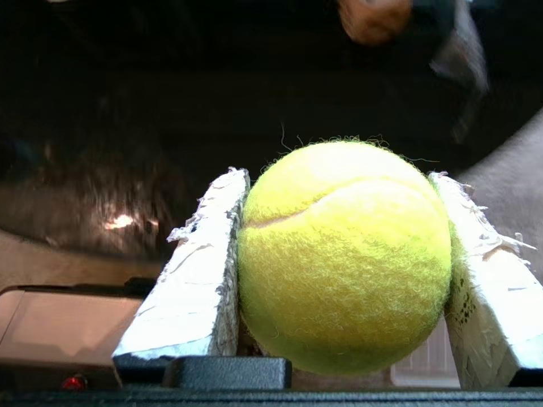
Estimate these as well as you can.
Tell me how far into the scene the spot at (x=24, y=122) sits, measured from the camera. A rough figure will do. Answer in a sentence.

The distance from the camera to the spot at (x=24, y=122) is 37 cm.

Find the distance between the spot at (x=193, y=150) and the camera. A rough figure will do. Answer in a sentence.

In this image, the depth of the spot at (x=193, y=150) is roughly 34 cm.

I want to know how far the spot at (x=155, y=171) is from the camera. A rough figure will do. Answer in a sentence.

From the viewpoint of this photo, the spot at (x=155, y=171) is 34 cm away.

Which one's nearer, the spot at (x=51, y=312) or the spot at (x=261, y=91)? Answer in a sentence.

Of the spot at (x=51, y=312) and the spot at (x=261, y=91), the camera is closer to the spot at (x=261, y=91).

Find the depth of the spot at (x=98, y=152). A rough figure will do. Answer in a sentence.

In this image, the depth of the spot at (x=98, y=152) is roughly 35 cm.

